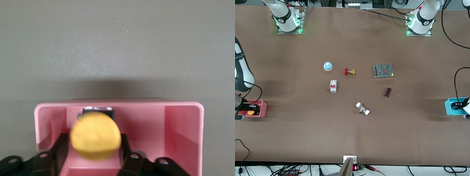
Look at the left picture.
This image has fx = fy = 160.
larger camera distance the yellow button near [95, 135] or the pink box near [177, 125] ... the pink box
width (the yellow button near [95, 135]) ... 4.1 centimetres
